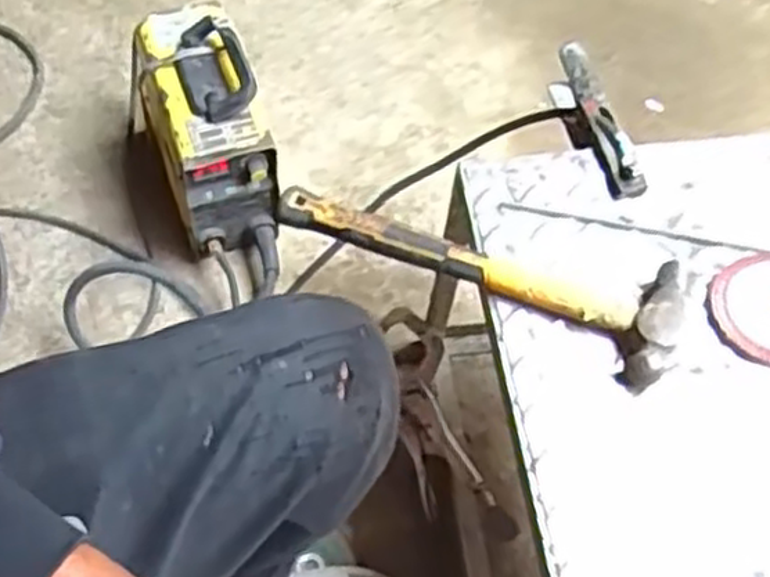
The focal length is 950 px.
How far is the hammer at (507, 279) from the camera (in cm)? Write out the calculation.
Opposite edges: (278, 220), (685, 303)
Real span across the line of sight: about 31.6 cm
Span in pixels = sqrt((685 - 278)^2 + (303 - 220)^2) = 415 px
Depth = focal length * real span / span in pixels = 950 * 31.6 / 415 = 72.3 cm
